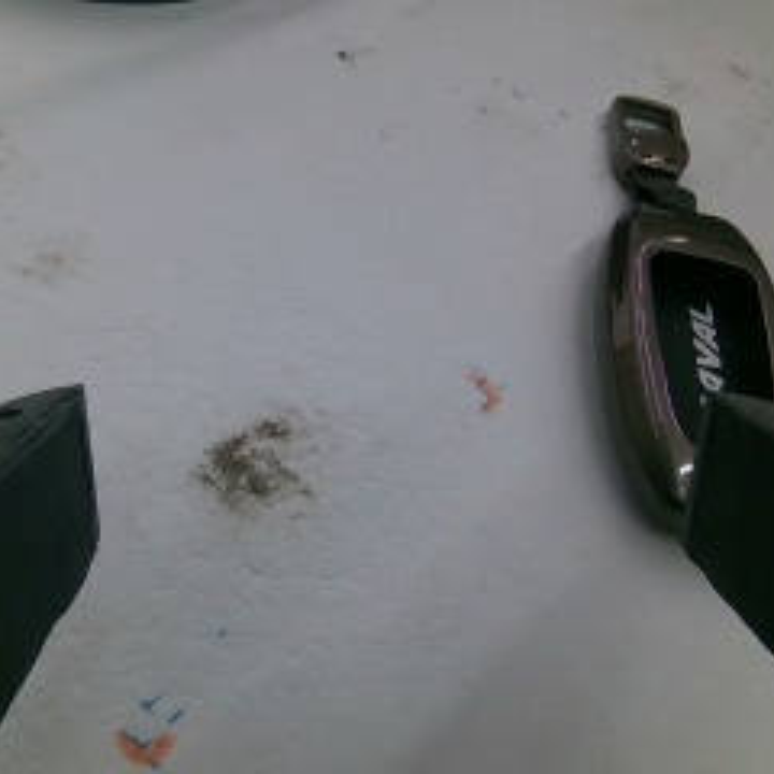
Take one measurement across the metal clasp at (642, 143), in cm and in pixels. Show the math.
Physical size ~ 2.2 cm
Opposite edges: (611, 143), (685, 143)
Size in the image = 685 - 611 = 74 px
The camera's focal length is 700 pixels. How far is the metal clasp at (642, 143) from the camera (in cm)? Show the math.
Depth = focal length * physical size / size in the image = 700 * 2.2 / 74 = 20.8 cm
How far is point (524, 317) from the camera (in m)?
0.18
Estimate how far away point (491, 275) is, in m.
0.18
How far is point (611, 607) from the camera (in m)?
0.14
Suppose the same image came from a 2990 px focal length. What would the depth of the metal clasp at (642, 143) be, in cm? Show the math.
Depth = focal length * physical size / size in the image = 2990 * 2.2 / 74 = 88.9 cm
